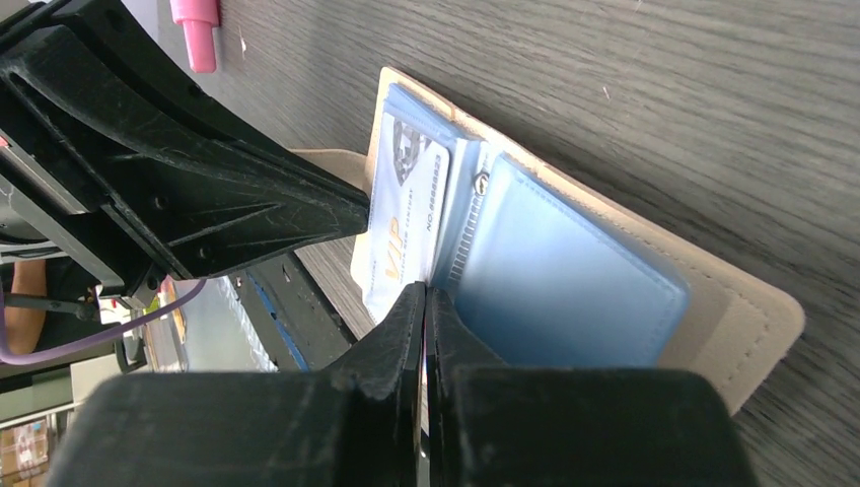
The forward offset of the pink marker from the gripper's fingertips along the gripper's pointing direction is 24.6 cm.
To be level with the pale credit card, the gripper must still advance 3.4 cm.
Measured against the claw, the pink marker lies left.
Laterally, the pale credit card lies away from the gripper tips by 0.3 cm to the left.
